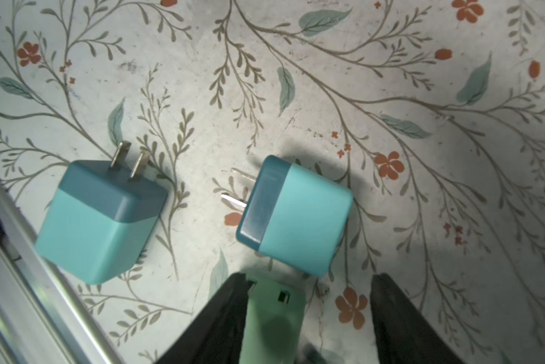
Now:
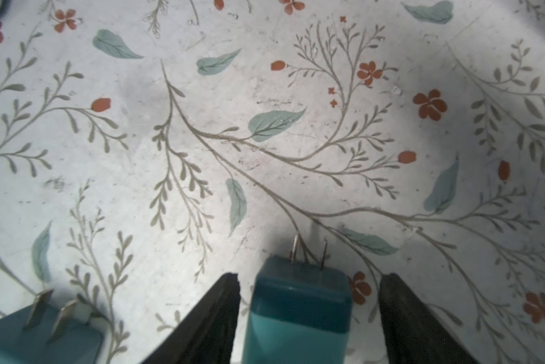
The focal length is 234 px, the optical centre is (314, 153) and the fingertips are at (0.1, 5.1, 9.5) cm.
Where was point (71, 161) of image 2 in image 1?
[142, 48]
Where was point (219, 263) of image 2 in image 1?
[269, 138]
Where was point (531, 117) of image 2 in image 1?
out of view
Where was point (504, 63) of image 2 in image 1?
out of view
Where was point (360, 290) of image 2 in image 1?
[393, 167]
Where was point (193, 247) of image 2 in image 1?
[247, 124]
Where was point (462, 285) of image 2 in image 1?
[488, 167]
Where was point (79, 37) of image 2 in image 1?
out of view
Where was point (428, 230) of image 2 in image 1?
[459, 119]
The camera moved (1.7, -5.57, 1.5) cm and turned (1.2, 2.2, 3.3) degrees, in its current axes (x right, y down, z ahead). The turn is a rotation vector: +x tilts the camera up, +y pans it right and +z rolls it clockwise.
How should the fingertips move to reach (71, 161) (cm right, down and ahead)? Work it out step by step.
In image 1: (142, 48)
Lens distortion: small, but non-square pixels can throw off triangulation
Depth by eye ≈ 12.7 cm
Right of the camera = (x - centre x) × depth / focal length = (71 - 314) × 12.7 / 234 = -13.2 cm
Down from the camera = (y - centre y) × depth / focal length = (161 - 153) × 12.7 / 234 = 0.4 cm
Offset = (right, down, depth) - fingertips = (-13.2, 0.4, 12.7) - (0.1, 5.1, 9.5) = (-13.3, -4.7, 3.2) cm
Would the fingertips close on that exact spot? no
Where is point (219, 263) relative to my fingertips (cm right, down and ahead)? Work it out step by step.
In image 1: (269, 138)
Lens distortion: small
Without the rotation = (269, 138) rotated by (-1.2, -2.2, -3.3) degrees = (259, 146)
Parallax in y = 146 - 263 = -117 px
Pixels from centre = 146 - 153 = -7 px
Depth = (focal length × move down - pixels from centre × move ahead) / parallax = (234 × (-5.57) - (-7) × 1.5) / (-117) = (-1303.38 - (-10.5)) / (-117) = -1292.88 / (-117) = 11.1 cm
Right of the camera ≈ -4.5 cm
Down from the camera ≈ 4.8 cm
Offset = (right, down, depth) - fingertips = (-4.5, 4.8, 11.1) - (0.1, 5.1, 9.5) = (-4.6, -0.3, 1.6) cm
Would the fingertips close on that exact spot? maybe
